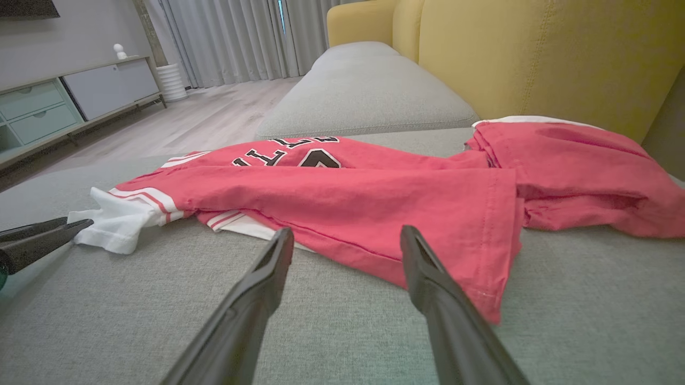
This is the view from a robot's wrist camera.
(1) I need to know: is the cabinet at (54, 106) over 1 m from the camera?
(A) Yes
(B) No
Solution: (A)
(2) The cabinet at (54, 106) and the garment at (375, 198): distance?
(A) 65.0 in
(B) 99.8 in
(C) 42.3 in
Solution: (B)
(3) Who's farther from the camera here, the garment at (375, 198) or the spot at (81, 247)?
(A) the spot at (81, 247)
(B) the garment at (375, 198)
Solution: (A)
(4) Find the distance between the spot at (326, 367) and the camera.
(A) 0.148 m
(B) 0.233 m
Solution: (A)
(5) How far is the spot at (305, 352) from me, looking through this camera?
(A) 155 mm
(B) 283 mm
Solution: (A)
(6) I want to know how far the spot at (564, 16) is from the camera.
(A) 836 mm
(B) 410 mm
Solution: (B)
